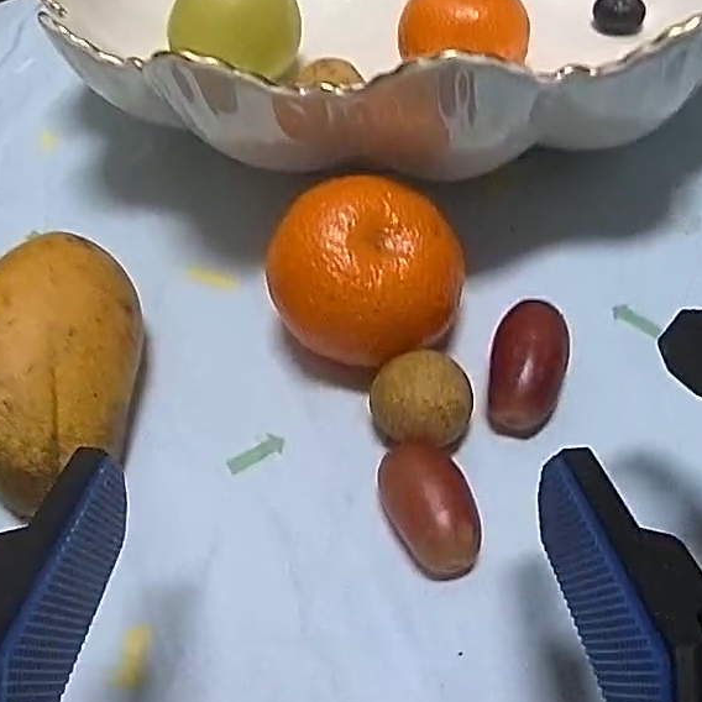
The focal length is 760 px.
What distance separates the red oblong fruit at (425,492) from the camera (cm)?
14.7 centimeters.

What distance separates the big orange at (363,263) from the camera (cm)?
16.9 centimeters.

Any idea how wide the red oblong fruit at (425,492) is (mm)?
17 millimeters.

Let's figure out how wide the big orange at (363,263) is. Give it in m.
0.045 meters.

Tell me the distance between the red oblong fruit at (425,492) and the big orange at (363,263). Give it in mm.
52 millimeters.

